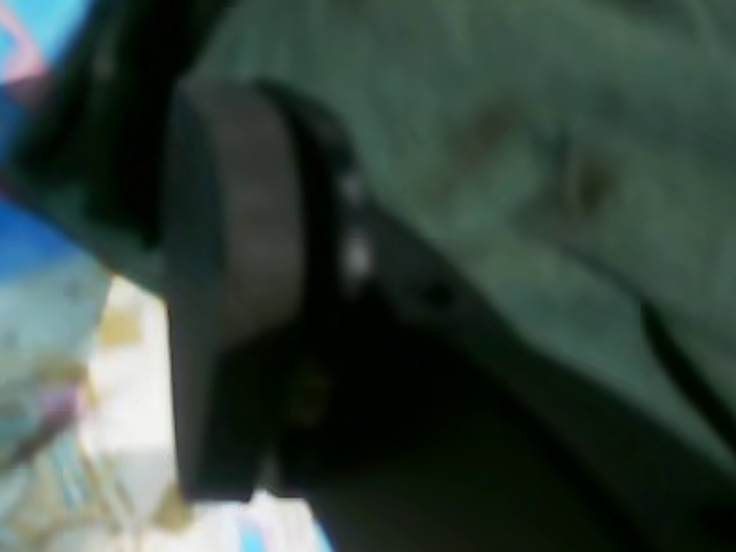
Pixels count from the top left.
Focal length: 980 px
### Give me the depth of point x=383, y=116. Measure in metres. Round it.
0.15 metres

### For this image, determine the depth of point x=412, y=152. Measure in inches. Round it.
6 inches

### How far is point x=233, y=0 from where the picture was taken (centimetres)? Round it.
14 centimetres

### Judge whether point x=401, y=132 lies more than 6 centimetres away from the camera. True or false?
true

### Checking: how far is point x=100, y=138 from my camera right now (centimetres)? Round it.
14 centimetres

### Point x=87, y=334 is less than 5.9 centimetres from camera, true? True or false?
false

